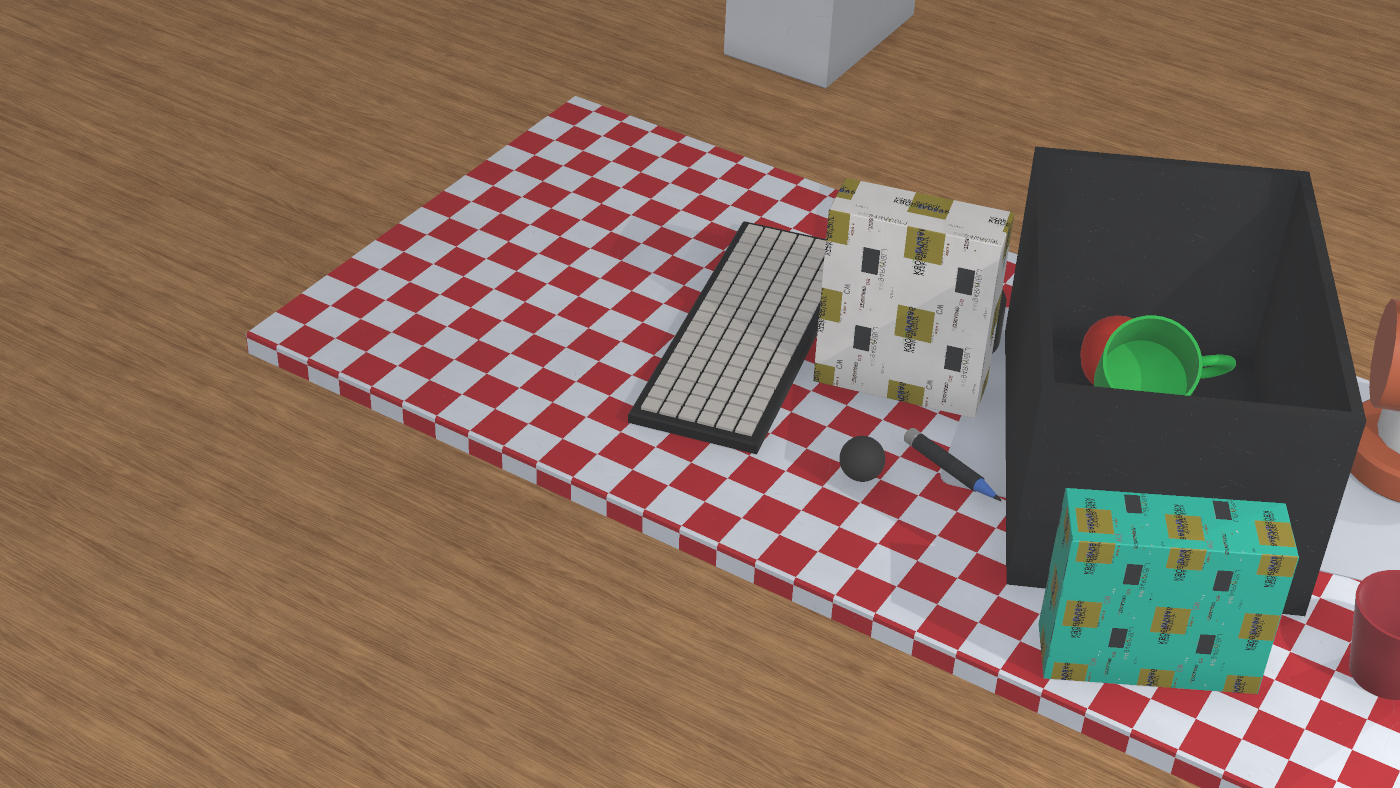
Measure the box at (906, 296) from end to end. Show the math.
True span: about 16.8 cm
Opposite edges: (822, 279), (997, 315)
Span in the image = sqrt((997 - 822)^2 + (315 - 279)^2) = 179 px
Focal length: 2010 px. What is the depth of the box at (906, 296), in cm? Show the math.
Distance from the camera = focal length * true span / span in the image = 2010 * 16.8 / 179 = 188.6 cm
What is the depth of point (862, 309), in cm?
191.7
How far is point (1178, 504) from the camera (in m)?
1.626
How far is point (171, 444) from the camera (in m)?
2.856
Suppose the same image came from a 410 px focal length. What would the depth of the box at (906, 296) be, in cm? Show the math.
Distance from the camera = focal length * true span / span in the image = 410 * 16.8 / 179 = 38.5 cm
